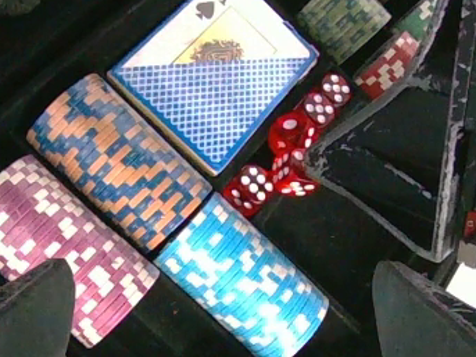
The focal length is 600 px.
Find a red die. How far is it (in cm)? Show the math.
Location: (290, 182)
Edge pixels: (283, 153), (299, 196)
Apparent size = √((299 − 283)² + (196 − 153)²) = 46 px
True size ≈ 2.2 cm
Distance from the camera = focal length × true size ÷ apparent size = 600 × 2.2 ÷ 46 = 28.7 cm
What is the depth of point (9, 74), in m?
0.227
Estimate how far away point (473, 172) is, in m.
0.187
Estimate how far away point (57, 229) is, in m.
0.211
